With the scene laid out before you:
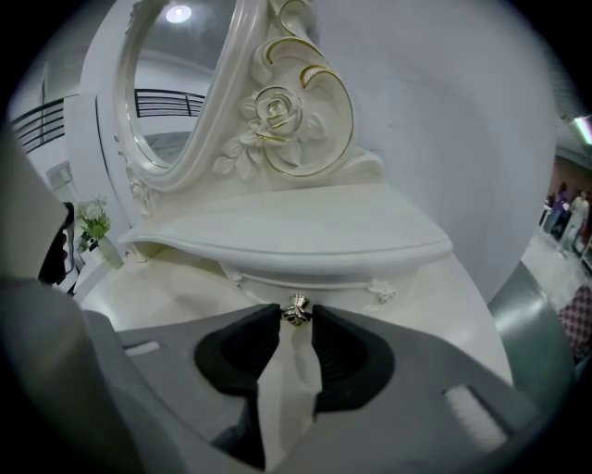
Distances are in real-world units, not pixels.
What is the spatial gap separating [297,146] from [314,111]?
46 millimetres

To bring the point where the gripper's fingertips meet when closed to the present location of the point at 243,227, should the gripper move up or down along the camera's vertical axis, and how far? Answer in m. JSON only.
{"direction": "up", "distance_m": 0.059}

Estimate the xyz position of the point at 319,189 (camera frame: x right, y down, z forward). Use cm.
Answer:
(2.7, -5.7, 16.9)

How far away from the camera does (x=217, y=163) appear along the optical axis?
7.61 inches

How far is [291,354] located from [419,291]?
15.1 centimetres

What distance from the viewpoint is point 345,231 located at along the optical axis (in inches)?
3.19

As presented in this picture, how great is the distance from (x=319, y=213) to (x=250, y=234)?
0.197 feet

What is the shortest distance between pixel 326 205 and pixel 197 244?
0.118m

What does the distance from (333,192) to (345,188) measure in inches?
0.71

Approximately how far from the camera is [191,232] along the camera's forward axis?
12.6 cm

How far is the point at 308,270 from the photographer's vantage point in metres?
0.067

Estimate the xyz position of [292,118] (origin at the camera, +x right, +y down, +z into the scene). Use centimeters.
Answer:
(-0.6, -12.4, 12.4)

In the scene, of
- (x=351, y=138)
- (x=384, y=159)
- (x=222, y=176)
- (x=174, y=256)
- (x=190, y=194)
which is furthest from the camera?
(x=174, y=256)

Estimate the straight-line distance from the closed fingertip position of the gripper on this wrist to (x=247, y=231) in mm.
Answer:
64

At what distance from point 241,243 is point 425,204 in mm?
249

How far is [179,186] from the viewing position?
8.86 inches

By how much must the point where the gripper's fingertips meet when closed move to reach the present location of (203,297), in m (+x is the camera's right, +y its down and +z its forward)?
(-0.128, 0.036, 0.060)

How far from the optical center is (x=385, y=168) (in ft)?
0.525

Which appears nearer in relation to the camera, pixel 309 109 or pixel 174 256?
pixel 309 109

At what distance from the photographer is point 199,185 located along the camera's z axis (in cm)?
22.5

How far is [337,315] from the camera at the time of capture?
0.078 meters

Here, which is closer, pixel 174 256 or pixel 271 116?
pixel 271 116

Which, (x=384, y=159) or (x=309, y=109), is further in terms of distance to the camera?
(x=384, y=159)

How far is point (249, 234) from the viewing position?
9.7 cm

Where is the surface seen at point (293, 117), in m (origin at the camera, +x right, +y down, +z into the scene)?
(-0.005, -0.126, 0.123)

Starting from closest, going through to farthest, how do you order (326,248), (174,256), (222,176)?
1. (326,248)
2. (222,176)
3. (174,256)

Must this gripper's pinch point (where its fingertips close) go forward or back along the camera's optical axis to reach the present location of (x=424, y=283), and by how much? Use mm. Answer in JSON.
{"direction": "forward", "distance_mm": 22}
